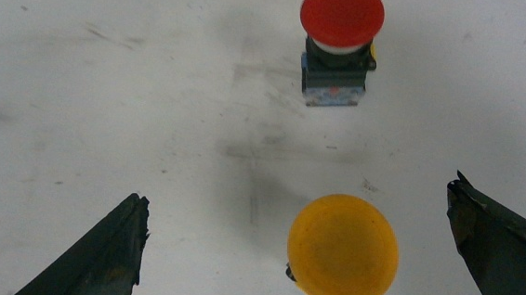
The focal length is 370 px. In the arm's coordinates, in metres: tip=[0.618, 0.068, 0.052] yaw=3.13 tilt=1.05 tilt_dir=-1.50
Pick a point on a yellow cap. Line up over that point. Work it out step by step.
Yellow cap: at (343, 251)
Going straight down, the gripper lands at: (286, 227)
Offset right in the picture ≈ 0.020 m
Offset up in the picture ≈ -0.009 m
Picture right, in the arm's axes = (cos(yaw), sin(yaw)) = (cos(3.13), sin(3.13)) = (-1.000, 0.012)
Picture up, in the arm's axes = (-sin(yaw), cos(yaw)) = (-0.012, -1.000)
Move = offset right · picture right + offset up · picture up = 0.020 · (-1.000, 0.012) + (-0.009) · (-0.012, -1.000) = (-0.020, 0.009) m
Goal = tip + move = (0.618, 0.068) + (-0.020, 0.009) = (0.598, 0.077) m
Length of the move = √((-0.020)² + 0.009²) = 0.022 m
Lined up to begin with (within 0.02 m)? 0.022 ≥ 0.02, so no
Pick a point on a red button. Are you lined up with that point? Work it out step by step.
Red button: at (340, 38)
Going straight down, the gripper lands at: (286, 227)
Offset right in the picture ≈ 0.027 m
Offset up in the picture ≈ 0.080 m
Picture right, in the arm's axes = (cos(yaw), sin(yaw)) = (cos(3.13), sin(3.13)) = (-1.000, 0.012)
Picture up, in the arm's axes = (-sin(yaw), cos(yaw)) = (-0.012, -1.000)
Move = offset right · picture right + offset up · picture up = 0.027 · (-1.000, 0.012) + 0.080 · (-0.012, -1.000) = (-0.028, -0.080) m
Goal = tip + move = (0.618, 0.068) + (-0.028, -0.080) = (0.590, -0.012) m
Length of the move = √((-0.028)² + (-0.080)²) = 0.085 m
Lined up (within 0.02 m)? 0.085 ≥ 0.02, so no
